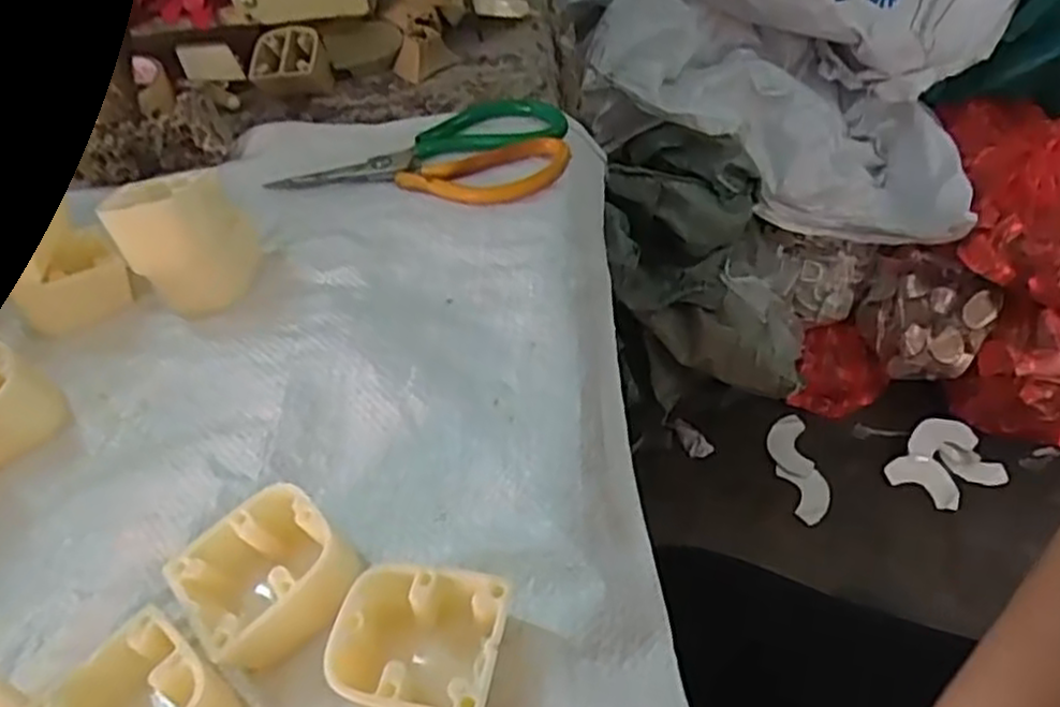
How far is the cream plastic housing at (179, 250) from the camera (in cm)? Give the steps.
Endpoints: (146, 180), (227, 306)
Physical size ≈ 8.2 cm
Apparent size = √((227 − 146)² + (306 − 180)²) = 150 px
Focal length ≈ 780 px
Depth = focal length × physical size / apparent size = 780 × 8.2 / 150 = 42.6 cm
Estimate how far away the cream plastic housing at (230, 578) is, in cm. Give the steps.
Endpoints: (201, 645), (341, 536)
Physical size ≈ 6.8 cm
Apparent size = √((341 − 201)² + (645 − 536)²) = 177 px
Depth = focal length × physical size / apparent size = 780 × 6.8 / 177 = 30.0 cm
